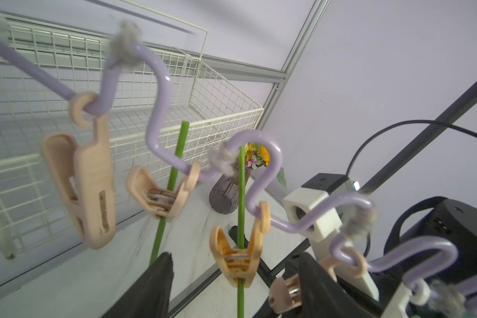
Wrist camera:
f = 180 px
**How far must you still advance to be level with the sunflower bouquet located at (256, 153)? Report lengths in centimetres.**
35.3 centimetres from the fingertips.

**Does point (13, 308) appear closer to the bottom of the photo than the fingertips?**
Yes.

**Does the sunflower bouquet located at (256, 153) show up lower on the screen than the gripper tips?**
No.

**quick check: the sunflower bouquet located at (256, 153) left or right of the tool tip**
Right for the sunflower bouquet located at (256, 153).

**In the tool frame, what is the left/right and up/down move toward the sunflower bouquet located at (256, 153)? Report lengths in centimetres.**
Move the gripper 4.8 centimetres to the right and 10.6 centimetres down.

